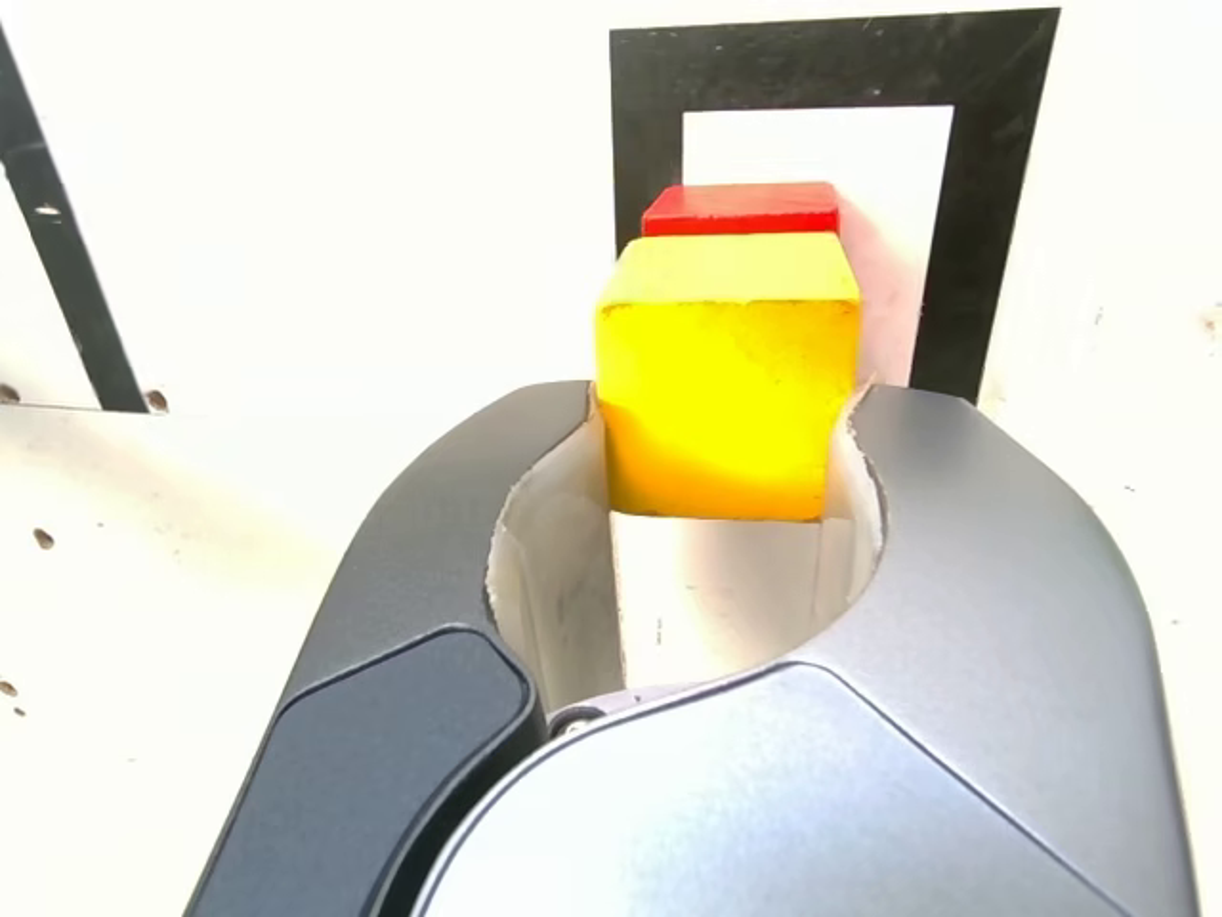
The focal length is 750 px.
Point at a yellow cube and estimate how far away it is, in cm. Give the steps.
Position in the image: (728, 335)
Opposite edges: (596, 377), (852, 377)
Size in the image = 852 - 596 = 256 px
Real size ≈ 3.7 cm
Depth = focal length × real size / size in the image = 750 × 3.7 / 256 = 10.8 cm
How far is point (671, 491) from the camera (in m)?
0.12
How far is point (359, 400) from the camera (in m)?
0.24
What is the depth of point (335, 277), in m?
0.22
